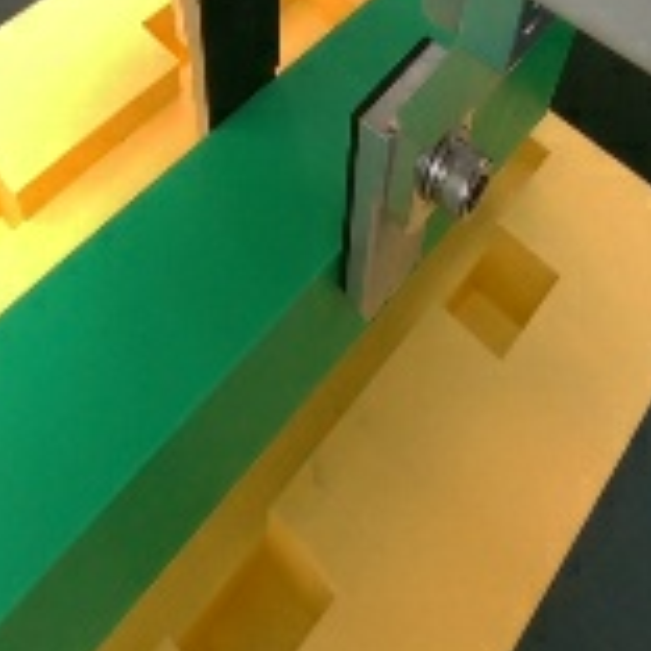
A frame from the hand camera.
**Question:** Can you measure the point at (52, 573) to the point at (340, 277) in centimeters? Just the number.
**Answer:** 6.9

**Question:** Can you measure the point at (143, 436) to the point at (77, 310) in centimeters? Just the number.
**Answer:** 2.4

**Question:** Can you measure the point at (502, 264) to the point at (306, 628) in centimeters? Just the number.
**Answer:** 10.8

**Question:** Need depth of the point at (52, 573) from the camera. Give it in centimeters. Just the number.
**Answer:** 9.7

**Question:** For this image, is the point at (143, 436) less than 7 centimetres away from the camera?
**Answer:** no

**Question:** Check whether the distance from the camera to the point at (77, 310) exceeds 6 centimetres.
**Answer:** yes

